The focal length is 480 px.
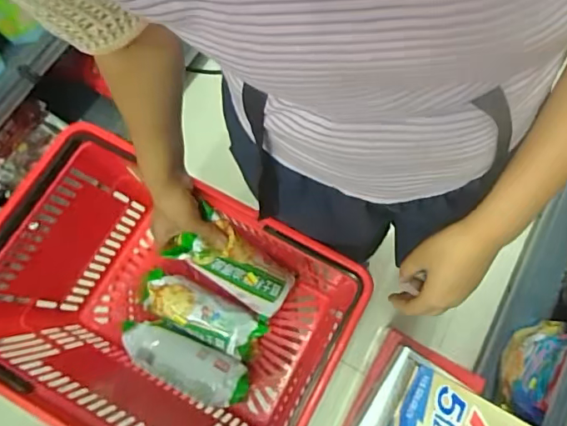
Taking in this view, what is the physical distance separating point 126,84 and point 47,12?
157 millimetres

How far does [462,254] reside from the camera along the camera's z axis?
423 millimetres

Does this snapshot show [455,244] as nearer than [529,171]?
No

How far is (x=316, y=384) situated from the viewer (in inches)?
23.49

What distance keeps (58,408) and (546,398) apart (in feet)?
2.431

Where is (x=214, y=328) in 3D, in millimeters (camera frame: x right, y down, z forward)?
(-95, 171, 784)

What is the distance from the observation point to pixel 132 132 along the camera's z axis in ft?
1.746

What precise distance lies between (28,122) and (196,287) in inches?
25.81

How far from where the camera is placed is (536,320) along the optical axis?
3.326 feet

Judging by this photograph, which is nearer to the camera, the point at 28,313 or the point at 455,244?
the point at 455,244

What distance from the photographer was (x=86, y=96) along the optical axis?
4.161 ft

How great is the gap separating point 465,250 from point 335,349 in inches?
9.59

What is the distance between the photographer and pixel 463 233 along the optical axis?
1.374 ft

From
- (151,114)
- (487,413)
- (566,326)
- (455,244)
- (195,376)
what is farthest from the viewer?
(566,326)

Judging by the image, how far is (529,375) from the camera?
0.888 metres

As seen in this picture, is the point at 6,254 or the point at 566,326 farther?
the point at 566,326

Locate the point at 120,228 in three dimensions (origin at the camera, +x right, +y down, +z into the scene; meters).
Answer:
(-0.258, 0.019, 0.859)

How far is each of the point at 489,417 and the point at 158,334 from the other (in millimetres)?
503

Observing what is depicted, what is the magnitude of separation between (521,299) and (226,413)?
674 millimetres

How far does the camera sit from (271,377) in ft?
2.675

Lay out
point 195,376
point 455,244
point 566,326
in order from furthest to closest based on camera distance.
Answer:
point 566,326 → point 195,376 → point 455,244

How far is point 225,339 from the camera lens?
0.783 meters

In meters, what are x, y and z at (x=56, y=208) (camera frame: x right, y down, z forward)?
(-0.298, -0.011, 0.719)
